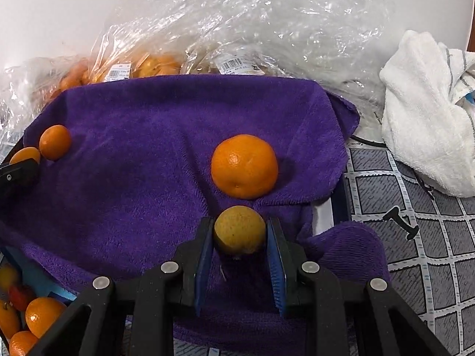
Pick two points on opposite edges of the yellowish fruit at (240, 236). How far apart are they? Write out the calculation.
Physical size ≈ 2.5 cm
Edges: (240, 205), (240, 255)
Size in pixels = 255 − 205 = 50 px
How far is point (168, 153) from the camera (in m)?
0.186
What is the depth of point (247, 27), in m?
0.258
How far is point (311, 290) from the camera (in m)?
0.066
